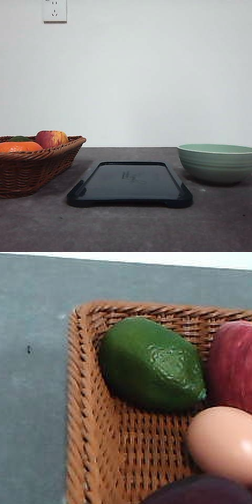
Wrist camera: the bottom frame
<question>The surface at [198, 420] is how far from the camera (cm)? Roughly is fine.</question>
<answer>32cm.</answer>
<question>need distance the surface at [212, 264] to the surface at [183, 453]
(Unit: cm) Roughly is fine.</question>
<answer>45cm.</answer>
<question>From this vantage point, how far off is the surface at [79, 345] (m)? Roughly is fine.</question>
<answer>0.34m.</answer>
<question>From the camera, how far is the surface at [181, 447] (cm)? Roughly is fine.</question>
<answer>35cm.</answer>
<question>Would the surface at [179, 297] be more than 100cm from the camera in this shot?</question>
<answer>No.</answer>
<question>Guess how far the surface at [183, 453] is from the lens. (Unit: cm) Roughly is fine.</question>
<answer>35cm.</answer>
